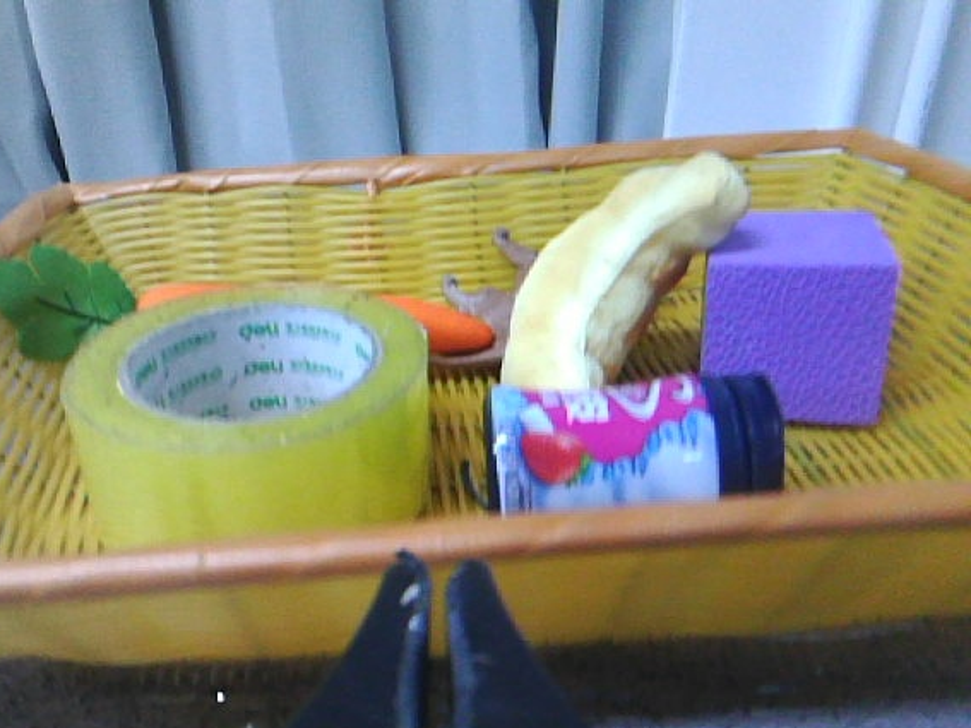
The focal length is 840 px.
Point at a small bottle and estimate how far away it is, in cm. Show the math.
Position in the image: (684, 435)
Edges: (487, 450), (783, 431)
Apparent span = sqrt((783 - 487)^2 + (450 - 431)^2) = 297 px
Real span ≈ 7.9 cm
Depth = focal length * real span / apparent span = 840 * 7.9 / 297 = 22.3 cm
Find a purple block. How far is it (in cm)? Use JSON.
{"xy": [802, 286], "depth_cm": 28.3}
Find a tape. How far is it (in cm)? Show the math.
Position in the image: (314, 432)
Edges: (70, 431), (426, 395)
Apparent span = sqrt((426 - 70)^2 + (431 - 395)^2) = 358 px
Real span ≈ 10.1 cm
Depth = focal length * real span / apparent span = 840 * 10.1 / 358 = 23.7 cm
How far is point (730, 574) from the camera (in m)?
0.180
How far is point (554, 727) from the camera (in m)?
0.075
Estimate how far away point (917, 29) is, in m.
0.556
